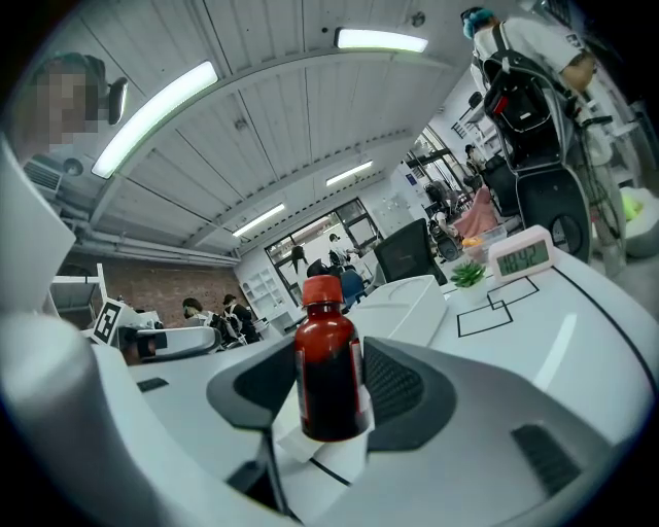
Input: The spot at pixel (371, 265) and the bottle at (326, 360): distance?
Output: About 219 cm, straight-line.
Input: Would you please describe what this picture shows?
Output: A fisheye view shows a gripper around a reddish-brown bottle with a red cap at a white table, with a digital clock, a small plant, and several people in a large, brightly lit room behind it.
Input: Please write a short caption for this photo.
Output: Gripper holding a bottle in a busy workspace
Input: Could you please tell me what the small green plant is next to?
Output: The small green plant is next to a digital clock on the white table.
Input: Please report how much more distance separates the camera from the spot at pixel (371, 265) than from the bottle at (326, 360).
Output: My estimate is 210 cm.
